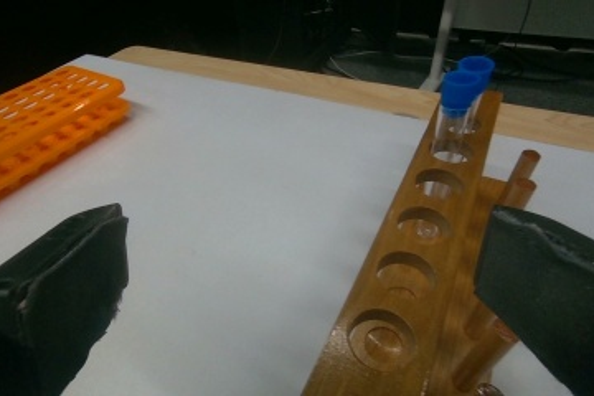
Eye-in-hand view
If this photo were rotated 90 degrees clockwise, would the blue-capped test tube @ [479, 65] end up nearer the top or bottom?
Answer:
bottom
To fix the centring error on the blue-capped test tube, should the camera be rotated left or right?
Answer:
right
